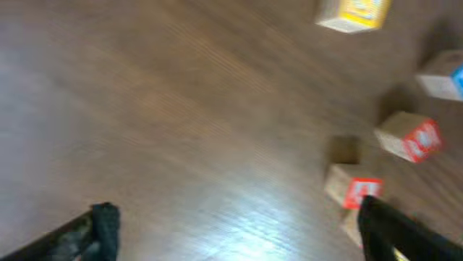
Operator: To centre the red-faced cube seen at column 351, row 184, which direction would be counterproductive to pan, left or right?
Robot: left
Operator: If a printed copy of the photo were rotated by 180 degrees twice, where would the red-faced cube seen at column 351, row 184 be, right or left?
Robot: right
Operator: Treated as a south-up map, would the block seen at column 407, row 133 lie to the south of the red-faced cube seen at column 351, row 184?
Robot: yes
